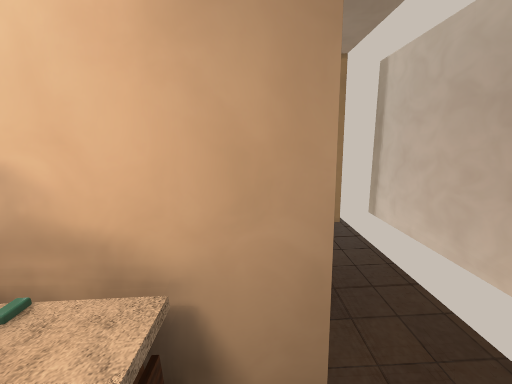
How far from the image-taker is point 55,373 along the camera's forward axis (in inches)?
19.53

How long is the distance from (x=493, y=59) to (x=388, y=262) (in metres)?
2.205

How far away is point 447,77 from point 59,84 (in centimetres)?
344.5

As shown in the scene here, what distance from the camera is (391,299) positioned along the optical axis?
6.411 ft

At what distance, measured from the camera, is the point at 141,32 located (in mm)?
675

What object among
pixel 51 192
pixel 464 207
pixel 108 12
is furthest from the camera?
pixel 464 207

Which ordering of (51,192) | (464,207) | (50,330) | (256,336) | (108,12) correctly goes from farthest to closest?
(464,207) > (256,336) > (51,192) > (108,12) > (50,330)

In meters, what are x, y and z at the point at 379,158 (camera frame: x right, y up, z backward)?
(2.187, 0.593, -3.832)

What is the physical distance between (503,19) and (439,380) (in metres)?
2.911

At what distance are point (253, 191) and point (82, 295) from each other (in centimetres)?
81.4

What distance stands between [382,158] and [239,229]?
375.6 cm

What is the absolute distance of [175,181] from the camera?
78.0cm

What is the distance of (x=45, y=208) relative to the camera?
793 millimetres

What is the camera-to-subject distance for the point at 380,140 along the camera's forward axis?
378.0 cm

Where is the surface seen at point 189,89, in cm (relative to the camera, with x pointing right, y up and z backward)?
(-21.9, 33.8, -71.4)

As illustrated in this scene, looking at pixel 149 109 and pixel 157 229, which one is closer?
pixel 149 109

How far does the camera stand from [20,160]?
2.470 ft

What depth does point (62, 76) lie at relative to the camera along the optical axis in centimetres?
69.8

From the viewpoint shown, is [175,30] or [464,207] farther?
[464,207]

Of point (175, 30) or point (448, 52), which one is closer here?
point (175, 30)

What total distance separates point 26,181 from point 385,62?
4.552 metres

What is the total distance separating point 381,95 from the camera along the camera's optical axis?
12.124ft

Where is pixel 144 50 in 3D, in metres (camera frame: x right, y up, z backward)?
(-0.353, 0.449, -0.686)
